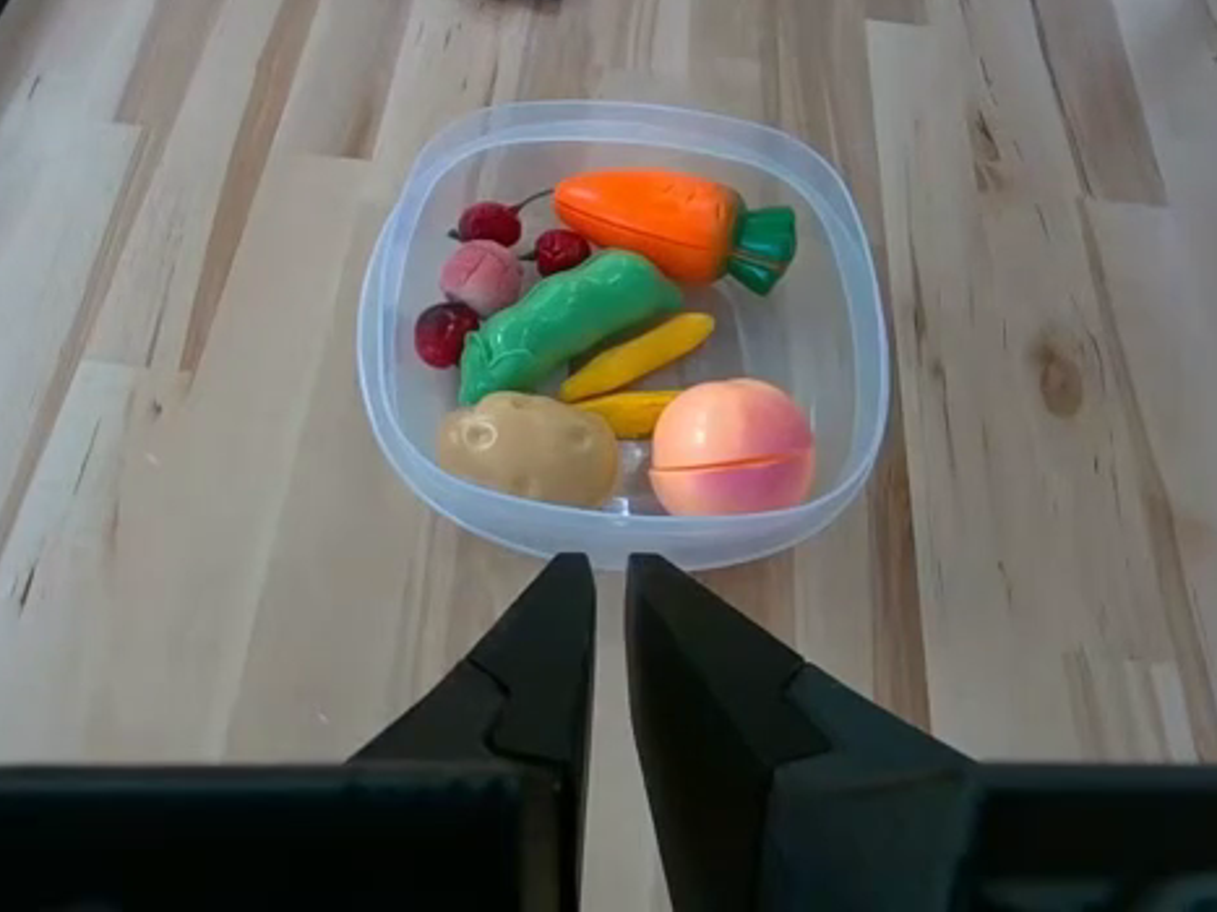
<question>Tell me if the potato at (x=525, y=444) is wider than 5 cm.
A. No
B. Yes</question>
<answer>A</answer>
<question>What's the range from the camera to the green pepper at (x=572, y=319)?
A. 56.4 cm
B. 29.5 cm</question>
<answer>B</answer>
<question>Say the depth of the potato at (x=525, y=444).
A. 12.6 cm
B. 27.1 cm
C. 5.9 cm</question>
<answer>B</answer>
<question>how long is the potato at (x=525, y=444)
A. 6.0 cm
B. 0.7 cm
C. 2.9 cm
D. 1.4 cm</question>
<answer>A</answer>
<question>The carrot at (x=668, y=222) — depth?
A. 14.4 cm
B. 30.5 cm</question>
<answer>B</answer>
